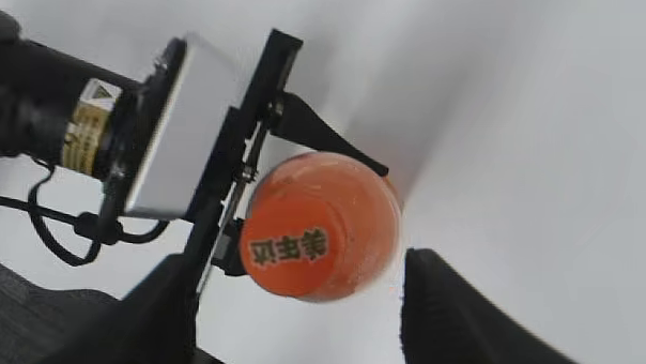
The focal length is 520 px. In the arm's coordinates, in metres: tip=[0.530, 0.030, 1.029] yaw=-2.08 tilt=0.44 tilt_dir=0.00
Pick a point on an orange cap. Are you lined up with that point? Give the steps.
Orange cap: pixel (293, 241)
Spot straight below the gripper: (318, 271)
Error right in the picture ≈ -0.007 m
Error up in the picture ≈ 0.008 m
Picture right, in the arm's axes = (cos(yaw), sin(yaw)) = (cos(-2.08), sin(-2.08)) = (-0.487, -0.873)
Picture up, in the arm's axes = (-sin(yaw), cos(yaw)) = (0.873, -0.487)
Move = error right × picture right + error up × picture up = -0.007 × (-0.487, -0.873) + 0.008 × (0.873, -0.487) = (0.010, 0.002) m
Goal = tip + move = (0.530, 0.030) + (0.010, 0.002) = (0.540, 0.032) m
Distance to move = √(0.010² + 0.002²) = 0.010 m
Lined up (within 0.02 m)? 0.010 < 0.02, so yes
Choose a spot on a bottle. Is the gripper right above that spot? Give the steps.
Bottle: pixel (323, 217)
Spot straight below the gripper: (318, 271)
Error right in the picture ≈ 0.001 m
Error up in the picture ≈ 0.014 m
Picture right, in the arm's axes = (cos(yaw), sin(yaw)) = (cos(-2.08), sin(-2.08)) = (-0.487, -0.873)
Picture up, in the arm's axes = (-sin(yaw), cos(yaw)) = (0.873, -0.487)
Move = error right × picture right + error up × picture up = 0.001 × (-0.487, -0.873) + 0.014 × (0.873, -0.487) = (0.012, -0.008) m
Goal = tip + move = (0.530, 0.030) + (0.012, -0.008) = (0.542, 0.022) m
Distance to move = √(0.012² + (-0.008)²) = 0.014 m
Lined up (within 0.02 m)? 0.014 < 0.02, so yes
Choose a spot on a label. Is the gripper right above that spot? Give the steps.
Label: pixel (101, 94)
Spot straight below the gripper: (318, 271)
Error right in the picture ≈ -0.120 m
Error up in the picture ≈ 0.061 m
Picture right, in the arm's axes = (cos(yaw), sin(yaw)) = (cos(-2.08), sin(-2.08)) = (-0.487, -0.873)
Picture up, in the arm's axes = (-sin(yaw), cos(yaw)) = (0.873, -0.487)
Move = error right × picture right + error up × picture up = -0.120 × (-0.487, -0.873) + 0.061 × (0.873, -0.487) = (0.112, 0.075) m
Goal = tip + move = (0.530, 0.030) + (0.112, 0.075) = (0.642, 0.105) m
Distance to move = √(0.112² + 0.075²) = 0.135 m
Lined up (within 0.02 m)? 0.135 ≥ 0.02, so no
